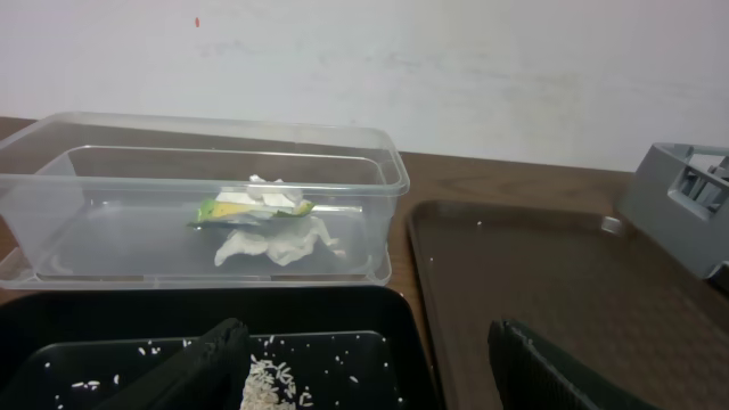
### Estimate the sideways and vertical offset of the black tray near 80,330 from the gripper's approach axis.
left 0.201 meters, down 0.119 meters

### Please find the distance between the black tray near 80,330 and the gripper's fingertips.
~0.262 meters

